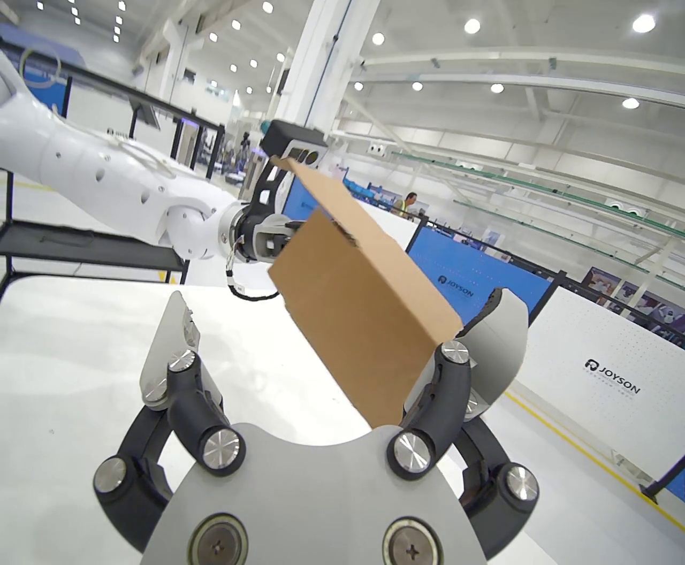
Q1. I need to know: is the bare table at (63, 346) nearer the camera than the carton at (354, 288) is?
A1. No

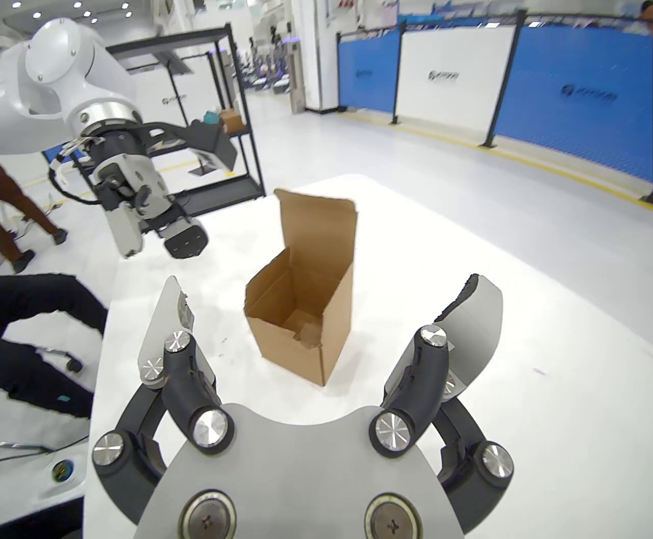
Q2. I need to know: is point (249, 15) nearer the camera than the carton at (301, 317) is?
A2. No

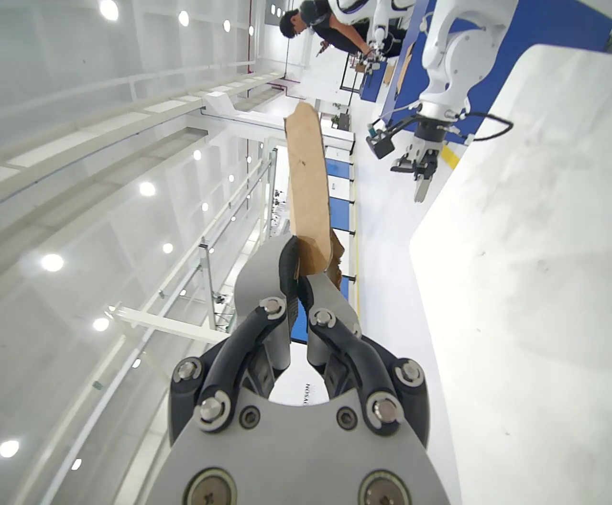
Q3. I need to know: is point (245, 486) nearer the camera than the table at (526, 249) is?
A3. Yes

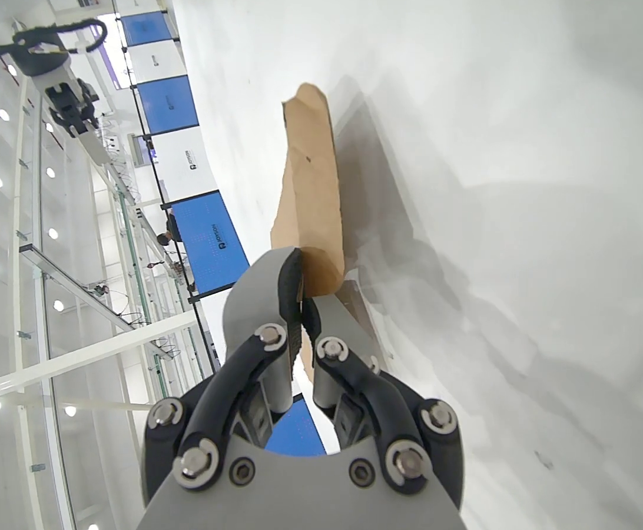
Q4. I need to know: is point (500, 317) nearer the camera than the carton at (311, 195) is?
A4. Yes

